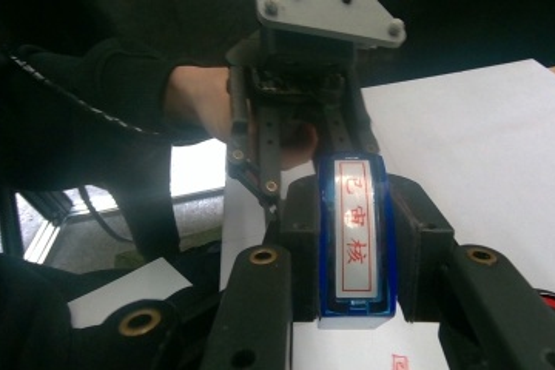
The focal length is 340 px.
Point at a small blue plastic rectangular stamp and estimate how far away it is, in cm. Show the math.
Position in the image: (356, 222)
Endpoints: (356, 154), (358, 327)
Size in pixels = sqrt((358 - 356)^2 + (327 - 154)^2) = 173 px
Physical size ≈ 4.8 cm
Depth = focal length * physical size / size in pixels = 340 * 4.8 / 173 = 9.4 cm
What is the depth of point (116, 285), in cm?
33.5
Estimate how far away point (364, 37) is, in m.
0.138
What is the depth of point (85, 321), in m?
0.298
